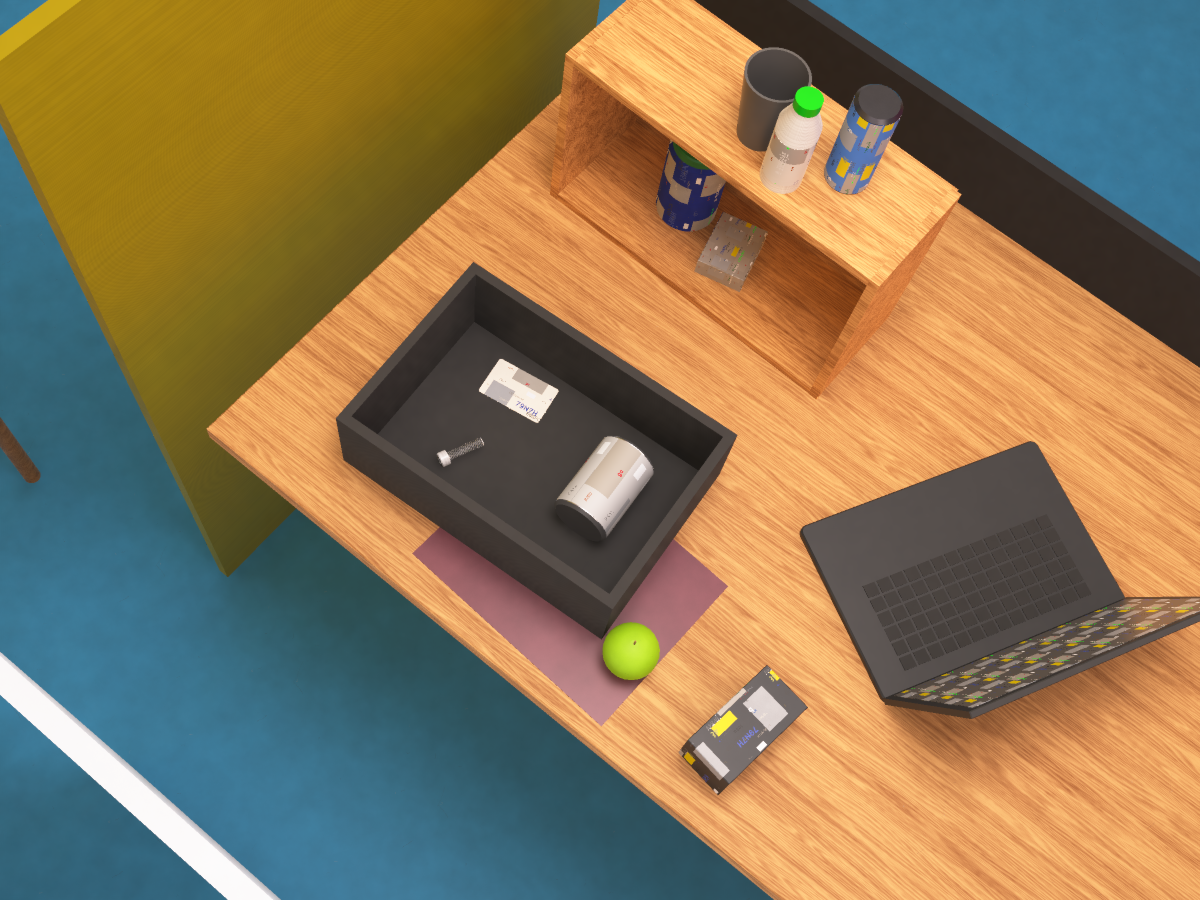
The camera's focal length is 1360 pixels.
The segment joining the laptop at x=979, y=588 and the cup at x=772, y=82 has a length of two feet.
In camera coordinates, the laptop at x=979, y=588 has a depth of five feet.
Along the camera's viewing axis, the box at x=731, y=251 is six feet out.
